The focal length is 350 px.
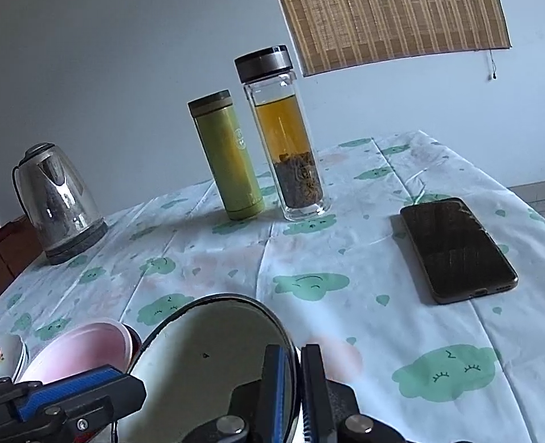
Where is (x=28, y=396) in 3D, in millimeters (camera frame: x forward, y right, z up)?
(120, -117, -77)

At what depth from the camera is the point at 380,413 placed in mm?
175

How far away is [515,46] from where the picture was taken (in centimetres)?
140.1

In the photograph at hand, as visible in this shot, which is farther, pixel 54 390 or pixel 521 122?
pixel 521 122

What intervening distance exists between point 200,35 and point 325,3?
2.120 ft

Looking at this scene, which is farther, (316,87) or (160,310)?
(316,87)

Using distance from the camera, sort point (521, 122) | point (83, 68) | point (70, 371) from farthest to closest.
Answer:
point (83, 68)
point (521, 122)
point (70, 371)

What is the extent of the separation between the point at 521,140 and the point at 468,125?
14.40 inches

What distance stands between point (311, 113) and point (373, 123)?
322mm

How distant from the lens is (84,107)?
1.804 meters

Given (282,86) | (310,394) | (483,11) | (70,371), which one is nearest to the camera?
(310,394)

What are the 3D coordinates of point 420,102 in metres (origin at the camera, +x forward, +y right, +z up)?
(1.638, 0.756, 0.641)

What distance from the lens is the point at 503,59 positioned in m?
1.450

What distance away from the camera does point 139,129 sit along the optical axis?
1.837m

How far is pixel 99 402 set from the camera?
122 mm

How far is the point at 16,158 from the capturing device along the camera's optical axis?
1.989 meters

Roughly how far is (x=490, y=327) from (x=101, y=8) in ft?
7.133

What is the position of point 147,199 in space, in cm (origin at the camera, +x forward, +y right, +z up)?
(200.7, -74.9, 14.7)

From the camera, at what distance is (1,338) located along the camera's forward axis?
31.9 cm

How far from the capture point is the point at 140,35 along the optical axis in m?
1.607

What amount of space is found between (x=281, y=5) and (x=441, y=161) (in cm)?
144.1

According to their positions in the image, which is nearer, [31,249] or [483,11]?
[483,11]

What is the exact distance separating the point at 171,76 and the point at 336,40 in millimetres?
868
